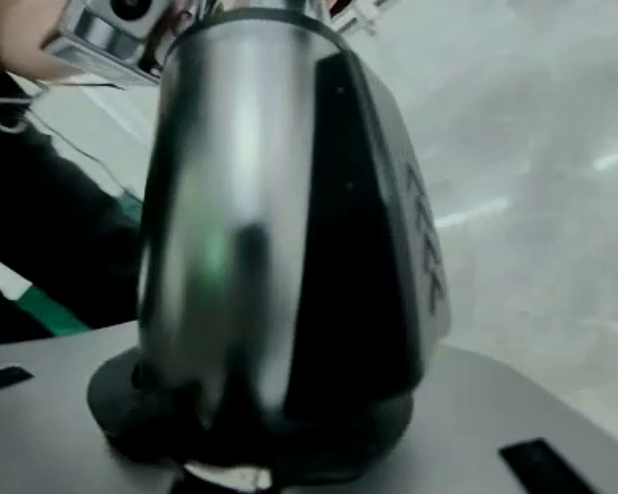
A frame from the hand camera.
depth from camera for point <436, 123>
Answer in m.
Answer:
0.599 metres
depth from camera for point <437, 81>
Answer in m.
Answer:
0.676 metres
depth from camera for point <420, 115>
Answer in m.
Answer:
0.659 metres
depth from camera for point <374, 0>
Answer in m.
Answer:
1.985 metres
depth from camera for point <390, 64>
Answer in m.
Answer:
0.992 metres
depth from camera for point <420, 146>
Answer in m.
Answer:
0.602 metres
